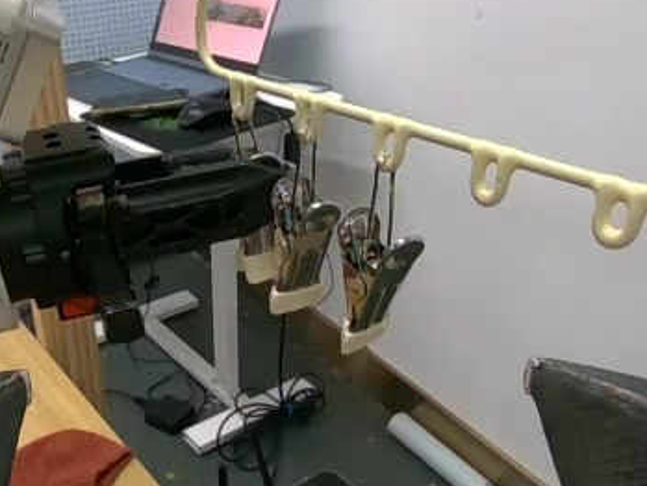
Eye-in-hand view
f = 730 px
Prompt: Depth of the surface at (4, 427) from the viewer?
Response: ~88 millimeters

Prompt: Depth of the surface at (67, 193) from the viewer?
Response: ~226 millimeters

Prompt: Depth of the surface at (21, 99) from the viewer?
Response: ~207 millimeters

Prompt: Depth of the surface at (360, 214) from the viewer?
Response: ~261 millimeters

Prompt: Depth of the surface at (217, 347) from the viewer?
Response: ~1331 millimeters

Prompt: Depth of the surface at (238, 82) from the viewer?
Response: ~313 millimeters

